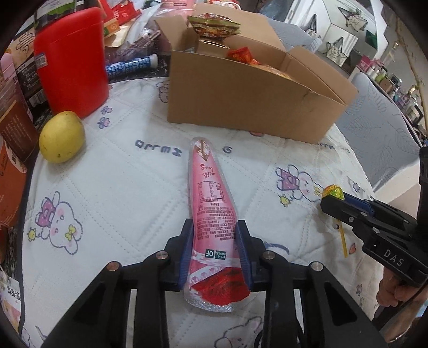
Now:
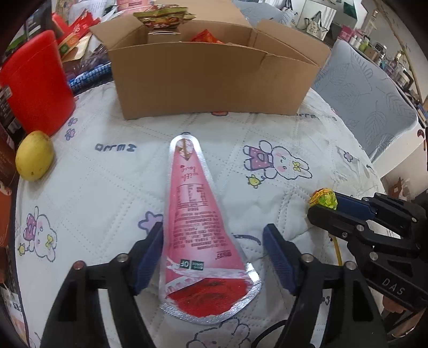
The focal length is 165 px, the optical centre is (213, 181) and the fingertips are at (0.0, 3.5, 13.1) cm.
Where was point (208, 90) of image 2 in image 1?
[253, 112]
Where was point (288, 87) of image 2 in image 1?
[317, 121]
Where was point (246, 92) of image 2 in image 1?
[283, 119]
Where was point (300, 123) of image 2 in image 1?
[320, 153]
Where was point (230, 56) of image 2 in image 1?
[277, 85]
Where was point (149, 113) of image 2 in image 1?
[193, 120]
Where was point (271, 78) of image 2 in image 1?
[307, 111]
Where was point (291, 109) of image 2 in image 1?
[315, 139]
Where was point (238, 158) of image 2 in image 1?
[271, 178]
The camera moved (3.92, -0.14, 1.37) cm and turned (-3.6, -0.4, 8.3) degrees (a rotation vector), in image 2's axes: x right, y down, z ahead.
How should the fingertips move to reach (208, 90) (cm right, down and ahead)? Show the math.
Match in image 1: (253, 112)
Lens distortion: too large to triangulate
Depth by eye ≈ 15.0 cm
Right of the camera ≈ -0.5 cm
Down from the camera ≈ -9.3 cm
Offset = (right, down, depth) - fingertips = (-0.5, -9.3, 15.0) - (0.0, 3.5, 13.1) = (-0.5, -12.8, 1.9) cm
If I closed now, would that point be between the fingertips? no
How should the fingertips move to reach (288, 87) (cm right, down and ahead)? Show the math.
Match in image 1: (317, 121)
Lens distortion: too large to triangulate
Depth by eye ≈ 15.8 cm
Right of the camera ≈ 8.9 cm
Down from the camera ≈ -11.1 cm
Offset = (right, down, depth) - fingertips = (8.9, -11.1, 15.8) - (0.0, 3.5, 13.1) = (8.9, -14.6, 2.7) cm
If I closed now, would that point be between the fingertips? no
